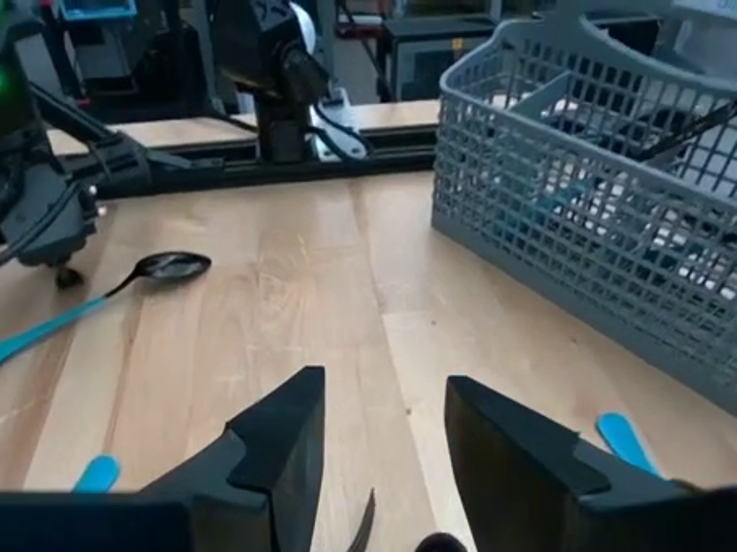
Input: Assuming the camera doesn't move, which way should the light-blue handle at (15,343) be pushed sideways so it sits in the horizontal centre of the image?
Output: Right.
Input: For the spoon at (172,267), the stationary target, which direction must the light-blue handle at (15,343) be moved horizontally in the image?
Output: Right.
